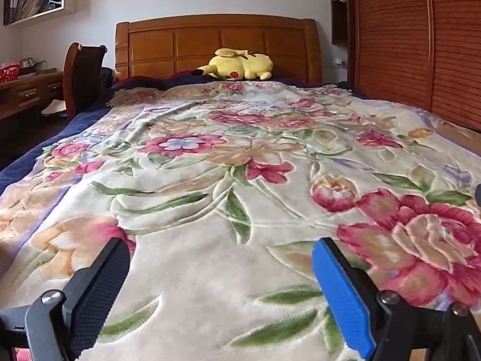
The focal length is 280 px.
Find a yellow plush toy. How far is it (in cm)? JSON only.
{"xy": [230, 65], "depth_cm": 154.8}
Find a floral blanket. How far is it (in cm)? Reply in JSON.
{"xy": [221, 347], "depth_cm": 18.7}
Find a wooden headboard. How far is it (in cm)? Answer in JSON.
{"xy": [161, 46], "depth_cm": 167.8}
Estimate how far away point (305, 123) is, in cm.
84.4
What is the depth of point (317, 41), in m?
1.763
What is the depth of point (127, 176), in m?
0.490
